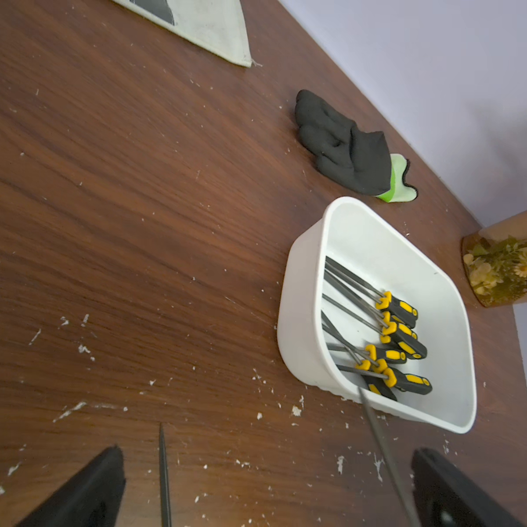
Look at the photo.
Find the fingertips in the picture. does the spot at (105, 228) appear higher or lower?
In the picture, the spot at (105, 228) appears higher than the fingertips.
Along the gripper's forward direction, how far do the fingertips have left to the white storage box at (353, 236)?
About 23.4 cm.
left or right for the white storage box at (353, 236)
Easy: right.
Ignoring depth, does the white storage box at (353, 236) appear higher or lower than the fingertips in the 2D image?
The white storage box at (353, 236) is higher in the 2D image.
